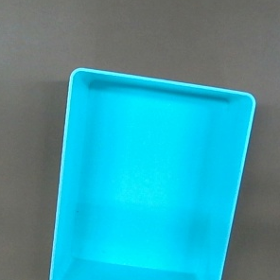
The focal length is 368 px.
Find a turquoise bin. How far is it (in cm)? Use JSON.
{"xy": [149, 187], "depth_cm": 58.3}
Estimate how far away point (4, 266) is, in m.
0.610
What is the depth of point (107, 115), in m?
0.562
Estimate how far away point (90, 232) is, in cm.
59.6
